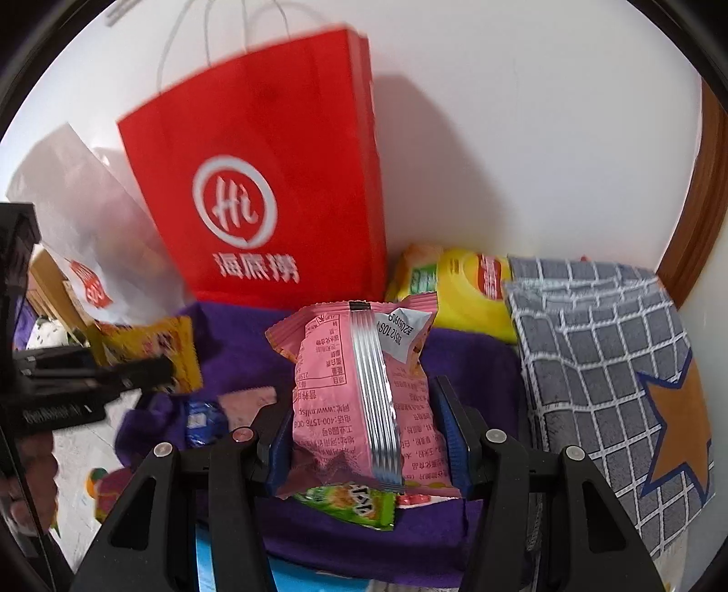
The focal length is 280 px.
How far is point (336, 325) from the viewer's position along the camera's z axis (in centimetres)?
9.6

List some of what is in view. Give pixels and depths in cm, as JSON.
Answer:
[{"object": "pink snack bag", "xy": [356, 391], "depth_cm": 8.3}, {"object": "grey grid-pattern cloth", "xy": [601, 364], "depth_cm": 20.0}]

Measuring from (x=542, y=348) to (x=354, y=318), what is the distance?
170 millimetres

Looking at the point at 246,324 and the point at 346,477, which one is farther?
the point at 246,324

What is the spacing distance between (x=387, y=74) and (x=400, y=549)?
0.390 metres

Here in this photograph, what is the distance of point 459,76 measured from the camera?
183 millimetres

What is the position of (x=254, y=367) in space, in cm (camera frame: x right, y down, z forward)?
(-11.7, 5.8, 26.4)

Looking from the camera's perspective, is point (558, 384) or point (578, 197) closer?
point (558, 384)

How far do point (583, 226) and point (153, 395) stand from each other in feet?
1.737

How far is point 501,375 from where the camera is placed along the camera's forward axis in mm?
209

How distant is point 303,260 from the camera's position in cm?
22.4

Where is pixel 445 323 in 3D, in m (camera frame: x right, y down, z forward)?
(0.071, 0.012, 0.254)

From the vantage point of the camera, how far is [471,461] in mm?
65

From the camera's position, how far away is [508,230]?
0.964ft

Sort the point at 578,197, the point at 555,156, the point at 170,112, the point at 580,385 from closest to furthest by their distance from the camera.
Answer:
1. the point at 170,112
2. the point at 580,385
3. the point at 555,156
4. the point at 578,197

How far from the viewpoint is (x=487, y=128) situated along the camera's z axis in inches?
8.53

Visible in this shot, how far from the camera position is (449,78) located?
0.186 m

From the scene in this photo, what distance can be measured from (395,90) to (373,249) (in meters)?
0.160
